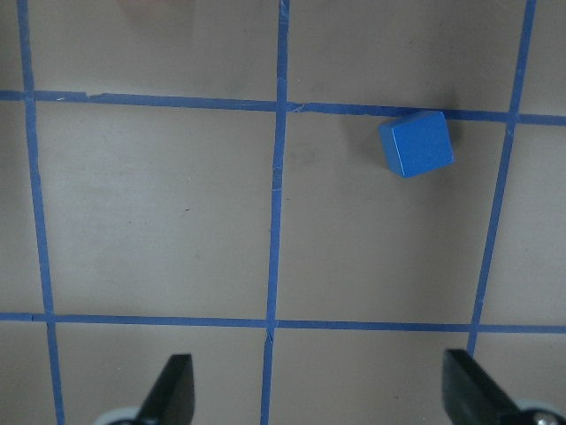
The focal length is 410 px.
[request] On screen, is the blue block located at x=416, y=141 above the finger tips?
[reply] yes
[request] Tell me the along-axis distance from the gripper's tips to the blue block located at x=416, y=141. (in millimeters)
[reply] 223 millimeters
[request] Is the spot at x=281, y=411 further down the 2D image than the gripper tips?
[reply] yes
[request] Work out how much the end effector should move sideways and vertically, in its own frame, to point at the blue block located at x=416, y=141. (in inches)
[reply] right 4.2 inches, then up 4.1 inches
